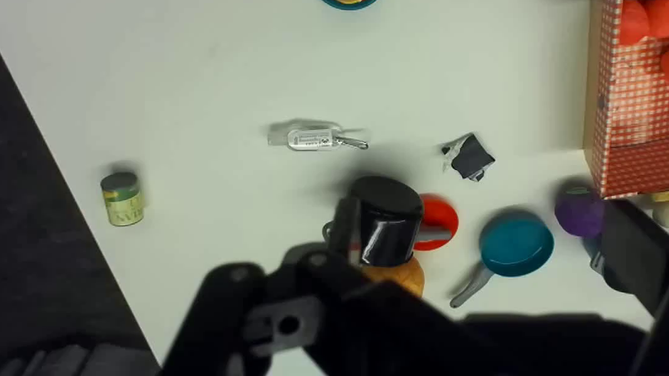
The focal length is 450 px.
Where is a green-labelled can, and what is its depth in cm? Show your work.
Pixel: (123, 199)
Opposite edges: (117, 170), (130, 225)
Apparent size = sqrt((130 - 117)**2 + (225 - 170)**2) = 57 px
True size ~ 7.8 cm
Distance from the camera = focal length * true size / apparent size = 450 * 7.8 / 57 = 61.6 cm
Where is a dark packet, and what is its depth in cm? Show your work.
Pixel: (471, 157)
Opposite edges: (451, 169), (482, 144)
Apparent size = sqrt((482 - 451)**2 + (169 - 144)**2) = 40 px
True size ~ 5.7 cm
Distance from the camera = focal length * true size / apparent size = 450 * 5.7 / 40 = 64.1 cm
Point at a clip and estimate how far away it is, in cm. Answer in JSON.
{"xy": [353, 143], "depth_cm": 63.0}
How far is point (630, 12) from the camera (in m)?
0.528
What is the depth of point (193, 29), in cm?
54.2
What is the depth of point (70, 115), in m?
0.585
